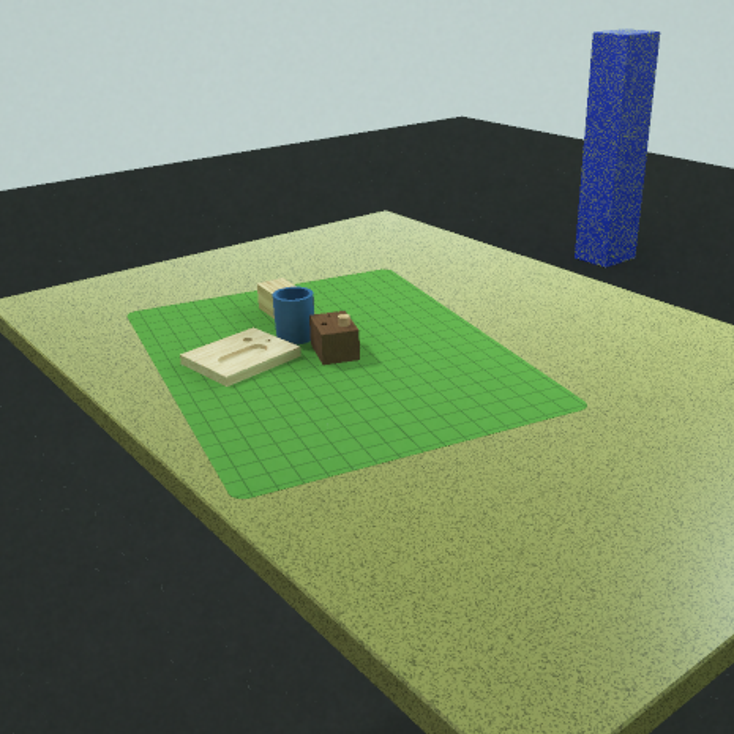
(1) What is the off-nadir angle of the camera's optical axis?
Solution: 64 deg
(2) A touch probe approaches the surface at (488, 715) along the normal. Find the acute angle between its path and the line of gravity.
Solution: 0 deg
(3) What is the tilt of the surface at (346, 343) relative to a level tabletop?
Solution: 90 deg
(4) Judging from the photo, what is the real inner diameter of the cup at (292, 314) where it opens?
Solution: 40 mm
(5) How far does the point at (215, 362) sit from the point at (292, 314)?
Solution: 111 mm
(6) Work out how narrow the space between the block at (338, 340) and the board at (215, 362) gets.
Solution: 19 mm
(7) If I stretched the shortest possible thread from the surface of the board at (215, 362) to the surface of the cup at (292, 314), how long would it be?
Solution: 9 mm
